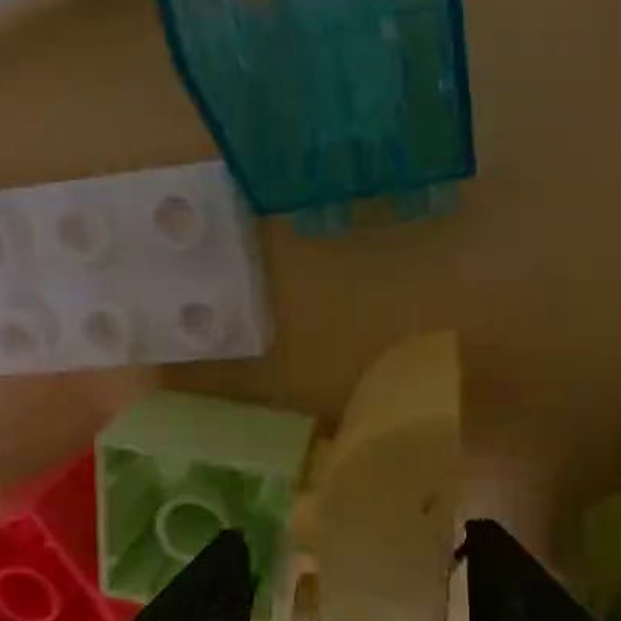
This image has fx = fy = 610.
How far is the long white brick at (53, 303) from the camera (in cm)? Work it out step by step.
True size ≈ 3.3 cm
Edge pixels: (44, 185), (59, 370)
Size in the image = √((59 − 44)² + (370 − 185)²) = 186 px
Depth = focal length × true size / size in the image = 610 × 3.3 / 186 = 10.8 cm
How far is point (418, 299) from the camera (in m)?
0.11
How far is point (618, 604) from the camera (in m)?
0.08
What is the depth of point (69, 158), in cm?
10.3
